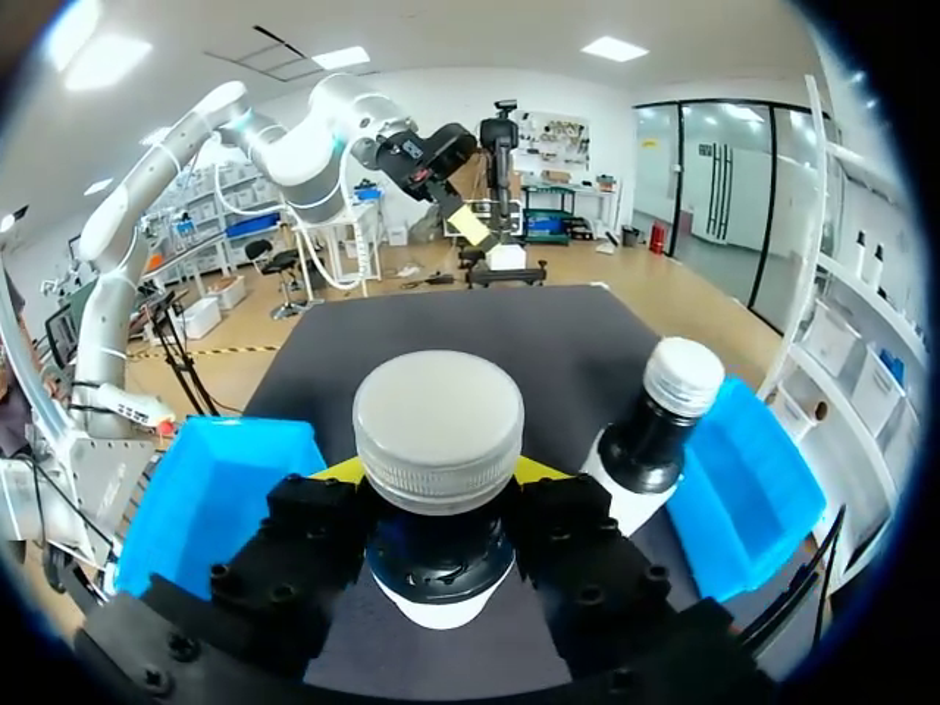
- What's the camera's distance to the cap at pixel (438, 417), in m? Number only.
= 0.075
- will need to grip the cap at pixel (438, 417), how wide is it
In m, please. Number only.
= 0.042
